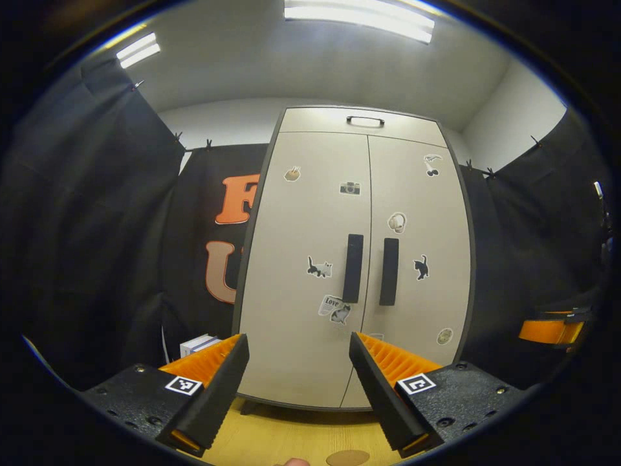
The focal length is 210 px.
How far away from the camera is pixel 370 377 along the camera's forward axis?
8.6cm

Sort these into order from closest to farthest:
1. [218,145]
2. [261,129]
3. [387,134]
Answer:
[387,134]
[218,145]
[261,129]

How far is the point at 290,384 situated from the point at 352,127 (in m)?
0.752

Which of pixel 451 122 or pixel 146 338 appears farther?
pixel 451 122

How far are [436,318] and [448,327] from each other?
0.045 metres

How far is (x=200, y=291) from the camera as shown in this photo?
850 millimetres

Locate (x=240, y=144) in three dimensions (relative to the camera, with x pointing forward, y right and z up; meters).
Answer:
(1.102, -0.417, 0.618)

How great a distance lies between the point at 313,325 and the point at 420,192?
40.0 cm

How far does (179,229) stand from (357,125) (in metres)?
0.941

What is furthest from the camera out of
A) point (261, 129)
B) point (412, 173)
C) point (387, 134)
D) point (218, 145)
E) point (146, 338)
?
point (261, 129)

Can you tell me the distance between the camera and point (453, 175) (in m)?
0.426

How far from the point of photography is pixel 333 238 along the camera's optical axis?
41.0 cm

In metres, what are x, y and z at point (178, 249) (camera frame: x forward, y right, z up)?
(0.864, -0.643, -0.090)

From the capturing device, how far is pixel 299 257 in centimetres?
40.4

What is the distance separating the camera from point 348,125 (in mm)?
522

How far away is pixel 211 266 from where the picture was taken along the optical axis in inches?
34.43

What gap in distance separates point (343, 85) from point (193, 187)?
2.027 metres

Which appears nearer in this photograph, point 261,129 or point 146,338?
point 146,338

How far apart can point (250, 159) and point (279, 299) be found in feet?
3.101

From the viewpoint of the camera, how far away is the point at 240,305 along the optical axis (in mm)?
382

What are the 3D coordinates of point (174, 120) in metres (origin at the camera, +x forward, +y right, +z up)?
(1.841, -1.722, 1.667)

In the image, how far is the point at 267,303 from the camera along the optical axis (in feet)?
1.245

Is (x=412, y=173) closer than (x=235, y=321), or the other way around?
(x=235, y=321)
